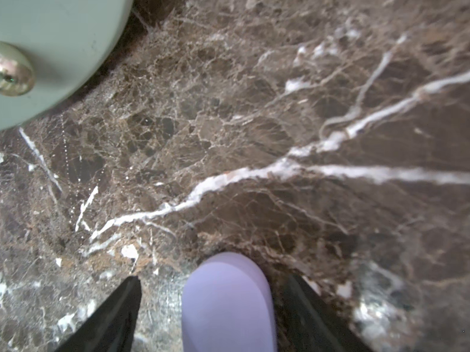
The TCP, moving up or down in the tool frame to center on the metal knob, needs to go 9 cm up.
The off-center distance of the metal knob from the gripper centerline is 10 cm to the left.
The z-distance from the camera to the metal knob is 10 cm.
